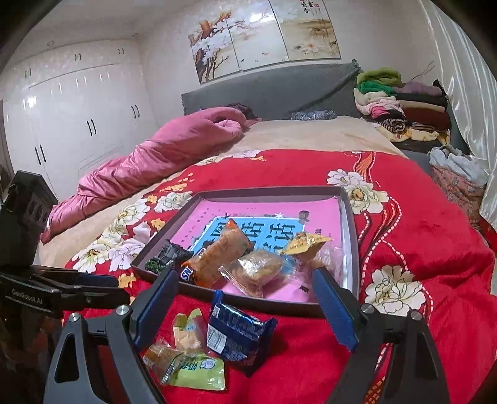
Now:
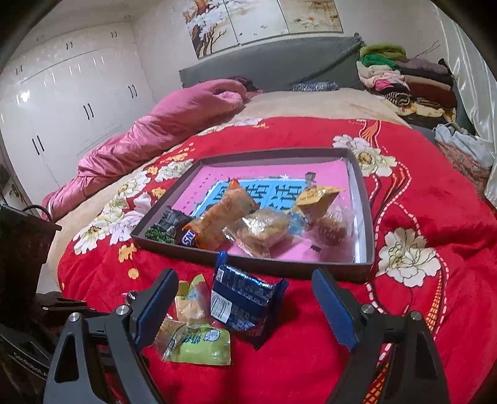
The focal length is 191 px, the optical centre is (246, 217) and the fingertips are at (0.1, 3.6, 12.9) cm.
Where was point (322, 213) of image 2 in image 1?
[312, 256]
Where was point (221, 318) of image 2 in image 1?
[216, 349]
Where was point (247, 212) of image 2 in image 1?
[242, 251]
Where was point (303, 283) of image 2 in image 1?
[292, 320]
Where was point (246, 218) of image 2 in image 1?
[241, 260]
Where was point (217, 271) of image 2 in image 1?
[213, 308]
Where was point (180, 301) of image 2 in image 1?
[178, 331]
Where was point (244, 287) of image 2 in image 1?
[237, 323]
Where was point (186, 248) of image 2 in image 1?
[184, 283]
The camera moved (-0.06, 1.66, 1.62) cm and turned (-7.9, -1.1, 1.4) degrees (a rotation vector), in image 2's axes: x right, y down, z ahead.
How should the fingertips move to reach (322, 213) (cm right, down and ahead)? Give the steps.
In image 1: (312, 256)
Lens distortion: too large to triangulate
Depth: about 15.3 cm
Right of the camera: about 6.5 cm
Down from the camera: about -0.3 cm
From the fingertips = (right, down, depth) - fingertips = (6.5, -0.3, 15.3) - (0.1, 3.6, 12.9) = (6.4, -3.9, 2.4) cm
Between the fingers? no
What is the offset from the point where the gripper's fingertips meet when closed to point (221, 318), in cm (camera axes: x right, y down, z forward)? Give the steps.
In image 1: (216, 349)
Lens distortion: too large to triangulate
Depth: about 14.7 cm
Right of the camera: about -2.1 cm
Down from the camera: about 8.6 cm
From the fingertips = (right, down, depth) - fingertips = (-2.1, 8.6, 14.7) - (0.1, 3.6, 12.9) = (-2.2, 5.0, 1.8) cm
Between the fingers? no
